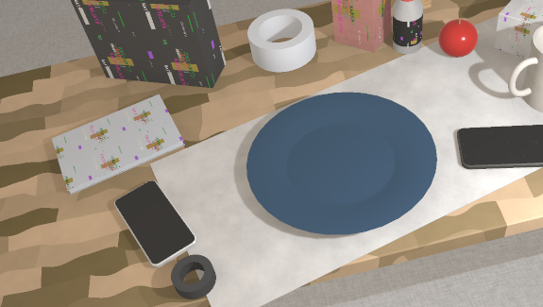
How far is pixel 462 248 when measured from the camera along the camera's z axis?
4.889ft

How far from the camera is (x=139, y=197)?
87.2 cm

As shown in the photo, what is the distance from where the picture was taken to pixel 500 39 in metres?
0.962

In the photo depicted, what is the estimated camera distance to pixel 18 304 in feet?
2.598

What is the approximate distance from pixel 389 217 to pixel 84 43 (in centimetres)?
186.7

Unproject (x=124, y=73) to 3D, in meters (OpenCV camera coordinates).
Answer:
(-0.258, -0.141, 1.064)

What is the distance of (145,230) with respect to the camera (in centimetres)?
83.1

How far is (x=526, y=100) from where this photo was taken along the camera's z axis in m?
0.889

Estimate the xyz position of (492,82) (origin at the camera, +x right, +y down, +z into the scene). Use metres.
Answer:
(0.343, -0.110, 0.931)

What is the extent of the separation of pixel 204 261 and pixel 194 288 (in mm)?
40

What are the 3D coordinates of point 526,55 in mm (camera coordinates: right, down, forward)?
(404, -156, 949)

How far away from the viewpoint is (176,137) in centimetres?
94.2

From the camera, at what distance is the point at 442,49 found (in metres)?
0.971

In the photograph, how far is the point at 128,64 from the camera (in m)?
1.044

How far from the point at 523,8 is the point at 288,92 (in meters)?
0.390
